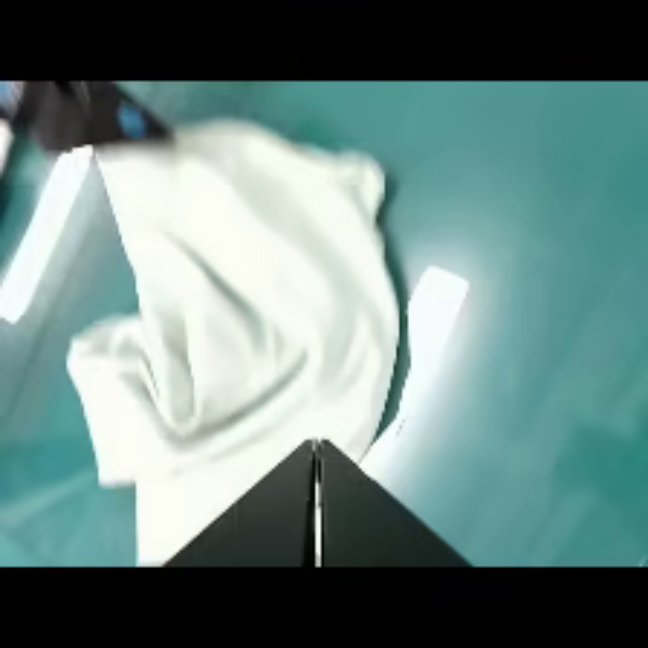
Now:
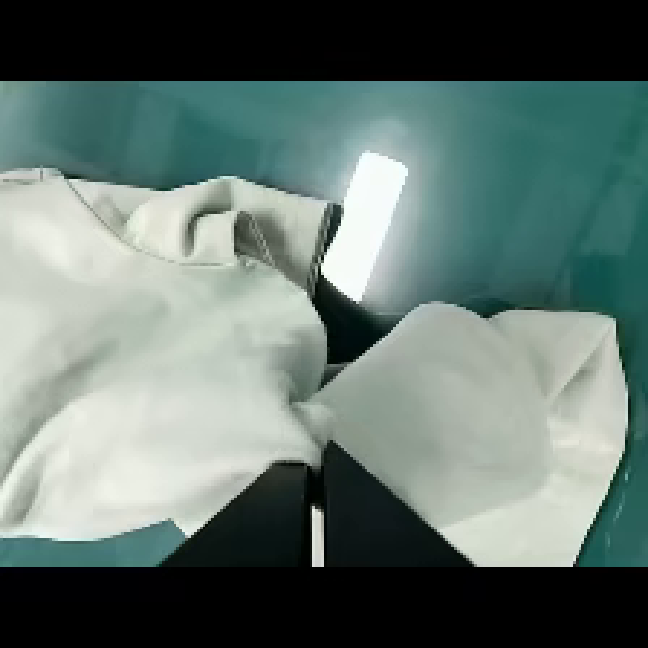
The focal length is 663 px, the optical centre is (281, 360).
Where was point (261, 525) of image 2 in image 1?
on the gripper
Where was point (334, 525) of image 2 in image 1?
on the gripper
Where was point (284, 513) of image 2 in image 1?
on the gripper
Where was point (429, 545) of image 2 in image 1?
on the gripper
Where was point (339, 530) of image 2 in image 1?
on the gripper
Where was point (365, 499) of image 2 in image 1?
on the gripper
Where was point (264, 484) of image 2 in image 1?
on the gripper
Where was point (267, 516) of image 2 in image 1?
on the gripper
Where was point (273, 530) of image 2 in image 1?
on the gripper
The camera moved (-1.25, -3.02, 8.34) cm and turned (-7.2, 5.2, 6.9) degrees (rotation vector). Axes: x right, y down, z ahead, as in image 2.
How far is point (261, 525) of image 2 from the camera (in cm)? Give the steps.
Match in image 1: it moves with the camera, so can't triangulate
Depth ≈ 11.8 cm
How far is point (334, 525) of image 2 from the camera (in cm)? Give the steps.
Match in image 1: it moves with the camera, so can't triangulate
Depth ≈ 12.1 cm
